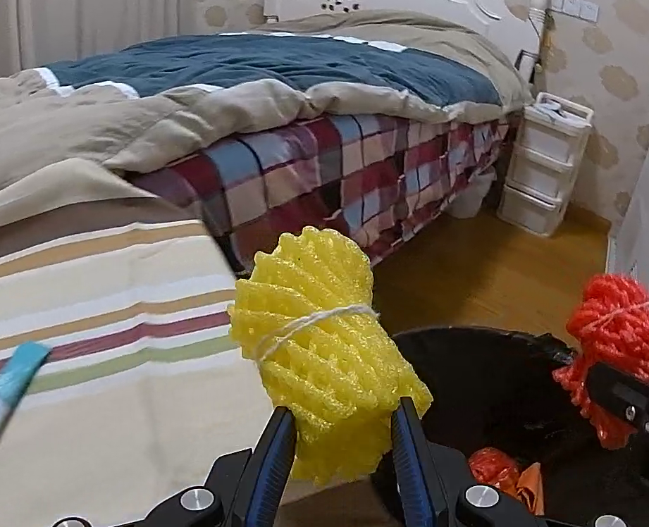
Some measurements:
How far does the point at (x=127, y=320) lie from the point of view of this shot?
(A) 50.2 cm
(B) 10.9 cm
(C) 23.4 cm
C
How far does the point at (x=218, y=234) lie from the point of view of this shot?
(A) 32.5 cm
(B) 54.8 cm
B
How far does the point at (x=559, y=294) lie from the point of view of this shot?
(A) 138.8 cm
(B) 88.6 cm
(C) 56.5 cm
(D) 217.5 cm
A
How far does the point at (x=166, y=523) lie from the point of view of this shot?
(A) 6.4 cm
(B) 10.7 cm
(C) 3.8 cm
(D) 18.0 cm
A
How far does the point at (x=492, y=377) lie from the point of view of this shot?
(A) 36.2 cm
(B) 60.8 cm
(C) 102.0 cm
A
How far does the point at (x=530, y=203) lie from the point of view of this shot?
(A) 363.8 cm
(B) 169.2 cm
B
